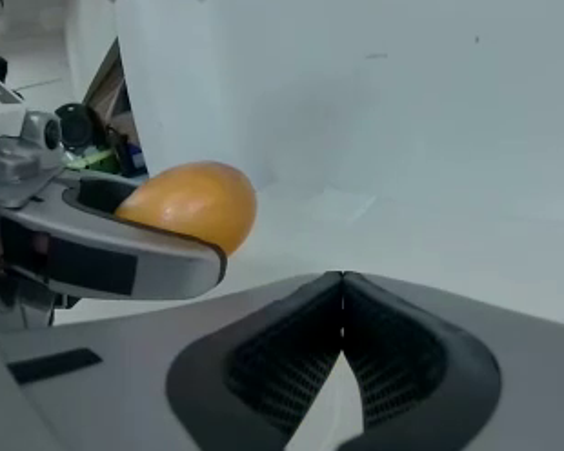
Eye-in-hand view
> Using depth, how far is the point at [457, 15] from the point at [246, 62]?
529 millimetres
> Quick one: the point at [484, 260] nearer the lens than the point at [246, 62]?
Yes
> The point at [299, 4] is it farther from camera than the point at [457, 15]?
Yes
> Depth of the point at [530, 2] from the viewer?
170 millimetres
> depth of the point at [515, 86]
246 millimetres
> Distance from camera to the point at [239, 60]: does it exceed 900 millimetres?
No
